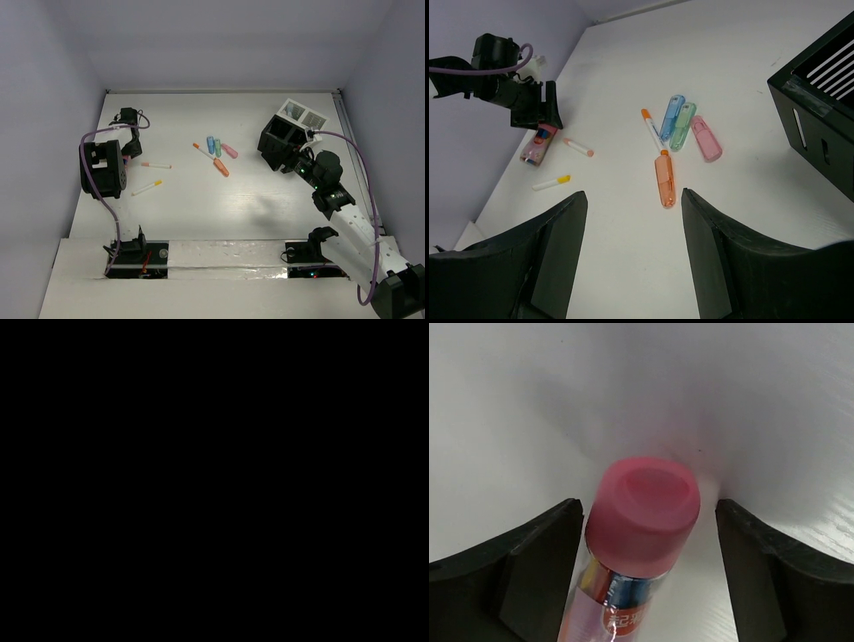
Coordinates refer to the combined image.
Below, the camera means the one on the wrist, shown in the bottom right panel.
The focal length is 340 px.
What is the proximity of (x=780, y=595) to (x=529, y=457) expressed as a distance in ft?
0.501

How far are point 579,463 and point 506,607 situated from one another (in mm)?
98

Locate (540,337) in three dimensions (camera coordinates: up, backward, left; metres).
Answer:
(0.065, -0.151, 0.046)

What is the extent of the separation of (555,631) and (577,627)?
0.146 feet

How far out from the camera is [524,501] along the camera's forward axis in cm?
20.6

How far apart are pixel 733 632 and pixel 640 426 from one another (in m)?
0.120

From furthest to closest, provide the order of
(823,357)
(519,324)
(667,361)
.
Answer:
(519,324)
(667,361)
(823,357)

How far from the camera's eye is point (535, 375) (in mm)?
161

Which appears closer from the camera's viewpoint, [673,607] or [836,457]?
[836,457]

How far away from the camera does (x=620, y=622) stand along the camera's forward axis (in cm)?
15.5

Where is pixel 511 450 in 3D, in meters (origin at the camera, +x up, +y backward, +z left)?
(0.018, -0.191, 0.072)

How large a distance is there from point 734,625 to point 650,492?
0.098 metres

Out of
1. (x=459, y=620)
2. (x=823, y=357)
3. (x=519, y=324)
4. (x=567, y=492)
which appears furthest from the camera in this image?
(x=567, y=492)

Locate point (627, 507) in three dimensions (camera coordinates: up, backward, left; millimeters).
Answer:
(-9, -126, 5)

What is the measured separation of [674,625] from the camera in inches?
7.81

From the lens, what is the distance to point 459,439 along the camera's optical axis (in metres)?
0.207

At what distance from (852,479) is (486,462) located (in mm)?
191

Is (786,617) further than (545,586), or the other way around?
(545,586)

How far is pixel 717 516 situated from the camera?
0.150 metres

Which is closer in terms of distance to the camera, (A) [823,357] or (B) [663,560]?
(A) [823,357]

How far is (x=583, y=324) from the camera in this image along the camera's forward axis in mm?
139

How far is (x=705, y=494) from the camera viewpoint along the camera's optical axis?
15.1 cm

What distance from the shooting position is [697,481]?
14.9cm
